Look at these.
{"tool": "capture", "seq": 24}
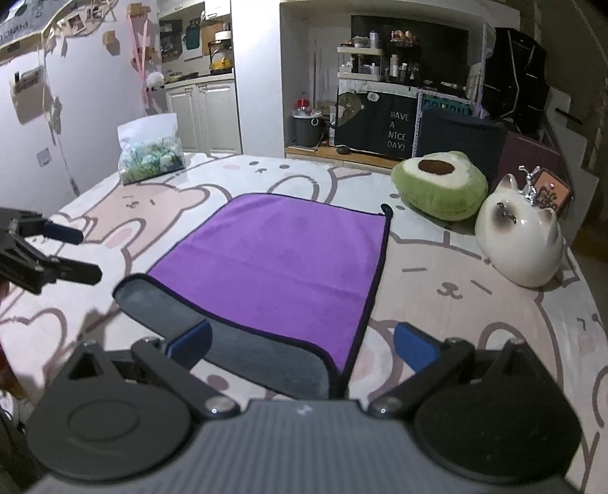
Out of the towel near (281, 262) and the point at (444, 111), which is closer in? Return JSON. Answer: {"result": "towel near (281, 262)"}
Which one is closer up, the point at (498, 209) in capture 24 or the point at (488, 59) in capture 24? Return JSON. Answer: {"result": "point at (498, 209) in capture 24"}
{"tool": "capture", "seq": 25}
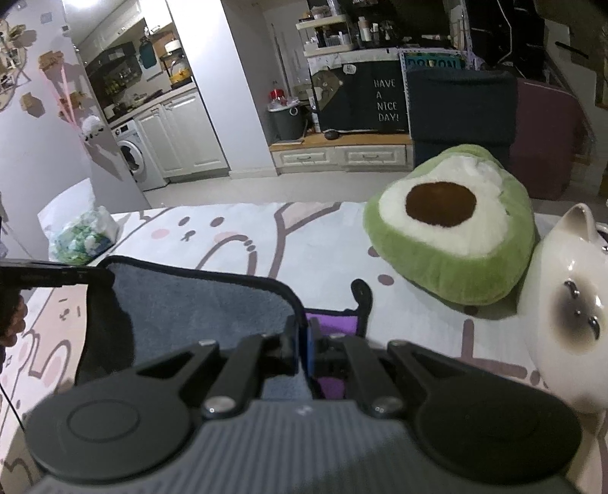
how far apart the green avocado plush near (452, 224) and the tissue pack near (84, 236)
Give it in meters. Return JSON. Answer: {"result_m": 0.637}
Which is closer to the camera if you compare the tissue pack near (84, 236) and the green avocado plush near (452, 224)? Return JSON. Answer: {"result": "green avocado plush"}
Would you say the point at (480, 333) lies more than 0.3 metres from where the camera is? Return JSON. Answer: {"result": false}
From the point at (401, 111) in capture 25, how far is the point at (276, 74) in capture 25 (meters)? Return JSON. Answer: {"result_m": 1.059}
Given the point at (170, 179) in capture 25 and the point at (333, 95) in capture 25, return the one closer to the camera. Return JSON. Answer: {"result": "point at (333, 95) in capture 25"}
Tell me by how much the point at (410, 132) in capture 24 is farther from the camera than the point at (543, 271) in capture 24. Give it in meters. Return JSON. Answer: {"result_m": 1.517}
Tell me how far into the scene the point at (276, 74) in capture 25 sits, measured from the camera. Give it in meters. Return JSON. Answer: {"result_m": 1.912}
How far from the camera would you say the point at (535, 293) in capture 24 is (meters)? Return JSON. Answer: {"result_m": 0.313}
